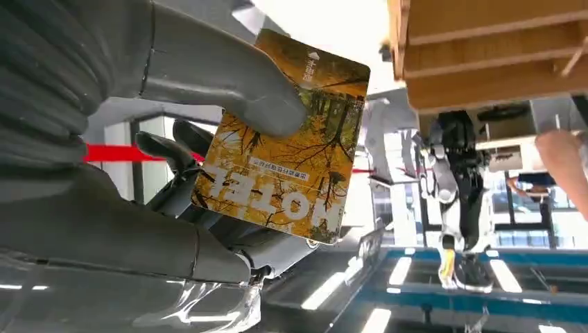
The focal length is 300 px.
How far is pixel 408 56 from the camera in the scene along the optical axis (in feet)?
0.661

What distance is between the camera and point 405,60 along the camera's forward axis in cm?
20.2

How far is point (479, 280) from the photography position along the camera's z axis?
74.52 inches

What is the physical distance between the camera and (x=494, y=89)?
0.710ft

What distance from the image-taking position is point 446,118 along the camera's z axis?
6.367 ft

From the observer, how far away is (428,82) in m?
0.230

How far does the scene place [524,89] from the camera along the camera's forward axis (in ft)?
0.695

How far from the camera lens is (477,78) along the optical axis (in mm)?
220
